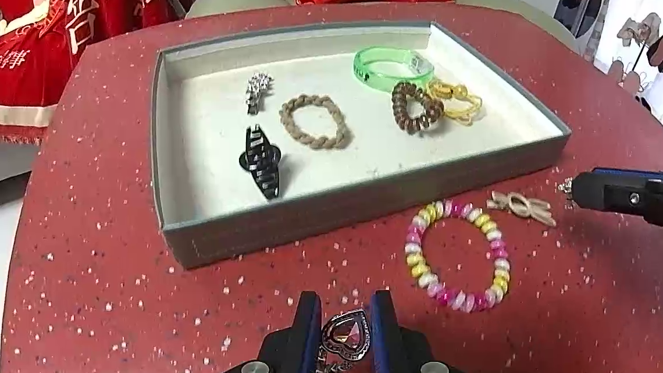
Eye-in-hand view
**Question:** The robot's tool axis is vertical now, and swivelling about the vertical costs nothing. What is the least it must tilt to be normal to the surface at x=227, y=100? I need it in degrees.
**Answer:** 0

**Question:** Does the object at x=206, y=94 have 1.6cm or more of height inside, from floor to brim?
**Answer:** Yes

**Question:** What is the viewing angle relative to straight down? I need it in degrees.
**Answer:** 44

